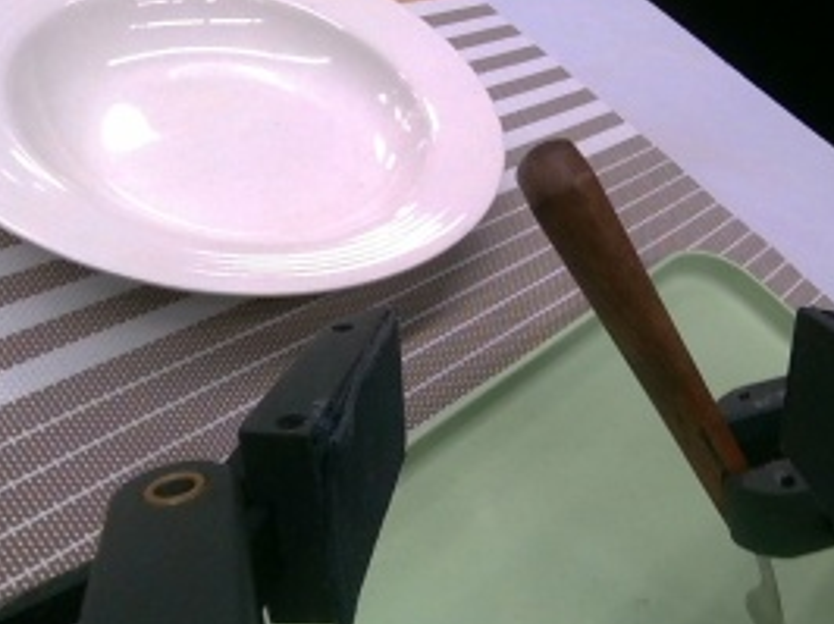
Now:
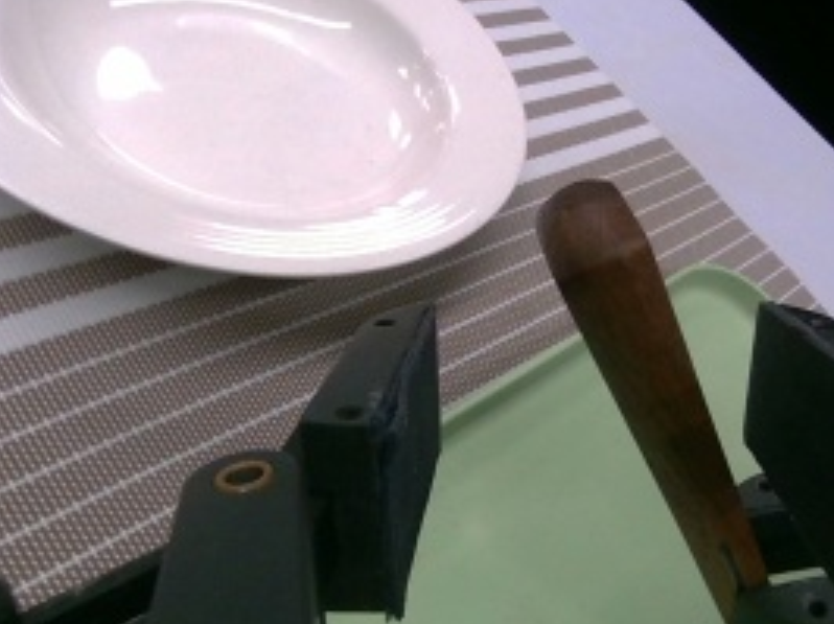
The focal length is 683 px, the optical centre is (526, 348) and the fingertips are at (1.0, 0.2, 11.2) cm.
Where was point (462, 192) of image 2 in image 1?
[447, 203]
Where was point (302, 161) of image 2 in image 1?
[296, 189]
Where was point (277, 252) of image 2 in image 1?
[280, 273]
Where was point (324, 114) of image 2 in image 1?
[313, 144]
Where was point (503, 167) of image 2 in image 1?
[484, 176]
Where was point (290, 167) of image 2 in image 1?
[285, 196]
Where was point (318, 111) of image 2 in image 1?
[306, 142]
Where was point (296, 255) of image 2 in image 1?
[297, 274]
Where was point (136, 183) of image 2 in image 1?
[145, 224]
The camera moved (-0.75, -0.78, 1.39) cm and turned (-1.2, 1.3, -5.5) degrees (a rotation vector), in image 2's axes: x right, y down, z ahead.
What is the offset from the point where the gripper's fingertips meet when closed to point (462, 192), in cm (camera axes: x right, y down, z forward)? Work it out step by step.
Match in image 1: (447, 203)
Lens distortion: small
Without the rotation = (447, 203) rotated by (1.2, -1.3, 5.5) degrees = (446, 180)
Shift in x = 446 - 462 = -16 px
Pixels from centre = 446 - 526 = -80 px
Depth = (focal length × move right - pixels from centre × move ahead) / shift = (683 × (-0.75) - (-80) × 1.39) / (-16) = (-512.25 - (-111.2)) / (-16) = -401.05 / (-16) = 25.1 cm
Right of the camera = (x - centre x) × depth / focal length = (462 - 526) × 25.1 / 683 = -2.4 cm
Down from the camera = (y - centre y) × depth / focal length = (192 - 348) × 25.1 / 683 = -5.7 cm
From the fingertips = (right, down, depth) - fingertips = (-2.4, -5.7, 25.1) - (1.0, 0.2, 11.2) = (-3.4, -5.9, 13.9) cm
Is that point where the fingertips would close? no
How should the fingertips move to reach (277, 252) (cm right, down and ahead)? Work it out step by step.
Match in image 1: (280, 273)
Lens distortion: small
Without the rotation = (280, 273) rotated by (1.2, -1.3, 5.5) degrees = (271, 234)
Shift in y = 234 - 252 = -18 px
Pixels from centre = 234 - 348 = -114 px
Depth = (focal length × move down - pixels from centre × move ahead) / shift = (683 × (-0.78) - (-114) × 1.39) / (-18) = (-532.74 - (-158.46)) / (-18) = -374.28 / (-18) = 20.8 cm
Right of the camera = (x - centre x) × depth / focal length = (277 - 526) × 20.8 / 683 = -7.6 cm
Down from the camera = (y - centre y) × depth / focal length = (252 - 348) × 20.8 / 683 = -2.9 cm
From the fingertips = (right, down, depth) - fingertips = (-7.6, -2.9, 20.8) - (1.0, 0.2, 11.2) = (-8.6, -3.1, 9.6) cm
Is that point where the fingertips would close? no
